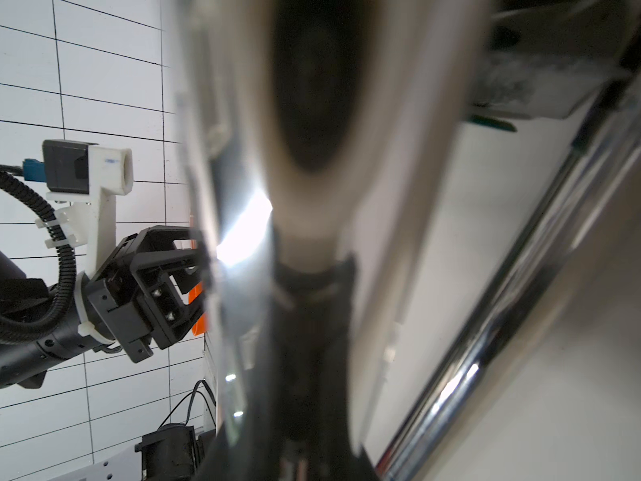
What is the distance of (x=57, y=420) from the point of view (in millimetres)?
520

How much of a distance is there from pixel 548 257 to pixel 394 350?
0.09 meters

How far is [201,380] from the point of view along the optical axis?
2.207 ft

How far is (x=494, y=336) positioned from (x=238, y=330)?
0.370ft

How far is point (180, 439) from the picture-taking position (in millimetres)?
371

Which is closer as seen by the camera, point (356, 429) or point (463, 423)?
point (463, 423)

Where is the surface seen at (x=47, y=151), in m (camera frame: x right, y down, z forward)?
(-0.180, -0.054, 0.156)

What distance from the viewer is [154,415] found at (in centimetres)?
63.1

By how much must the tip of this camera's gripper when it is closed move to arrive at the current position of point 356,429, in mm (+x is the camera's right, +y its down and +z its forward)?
(36, 81, 111)

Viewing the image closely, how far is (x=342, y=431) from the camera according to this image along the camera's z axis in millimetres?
72

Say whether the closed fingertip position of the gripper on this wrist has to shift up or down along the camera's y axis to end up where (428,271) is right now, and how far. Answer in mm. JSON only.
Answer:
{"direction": "up", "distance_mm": 35}

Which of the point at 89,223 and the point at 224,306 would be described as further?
the point at 89,223

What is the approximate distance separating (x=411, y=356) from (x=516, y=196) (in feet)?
0.31

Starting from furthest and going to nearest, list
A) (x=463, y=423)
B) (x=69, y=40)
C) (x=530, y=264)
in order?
(x=69, y=40)
(x=463, y=423)
(x=530, y=264)

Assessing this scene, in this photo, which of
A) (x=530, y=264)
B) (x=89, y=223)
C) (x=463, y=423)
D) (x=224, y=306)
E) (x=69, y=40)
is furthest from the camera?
(x=69, y=40)

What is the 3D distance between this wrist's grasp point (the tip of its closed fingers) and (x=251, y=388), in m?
0.03

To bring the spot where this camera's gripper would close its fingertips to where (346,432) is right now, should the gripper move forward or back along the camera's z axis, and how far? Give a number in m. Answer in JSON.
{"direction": "back", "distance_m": 0.022}

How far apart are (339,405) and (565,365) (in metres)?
0.08

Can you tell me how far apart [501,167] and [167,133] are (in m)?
0.60

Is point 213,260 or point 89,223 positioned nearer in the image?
point 213,260

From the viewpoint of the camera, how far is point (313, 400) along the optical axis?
6.3cm

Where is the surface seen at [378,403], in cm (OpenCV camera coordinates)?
(3.7, 10.1, 18.6)

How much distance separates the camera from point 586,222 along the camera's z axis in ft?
0.34

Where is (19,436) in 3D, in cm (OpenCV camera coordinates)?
(-63.0, 38.4, 48.9)

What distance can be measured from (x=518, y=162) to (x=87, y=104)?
0.65 meters

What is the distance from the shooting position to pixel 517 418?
0.399ft

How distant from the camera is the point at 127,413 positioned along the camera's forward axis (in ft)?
1.95
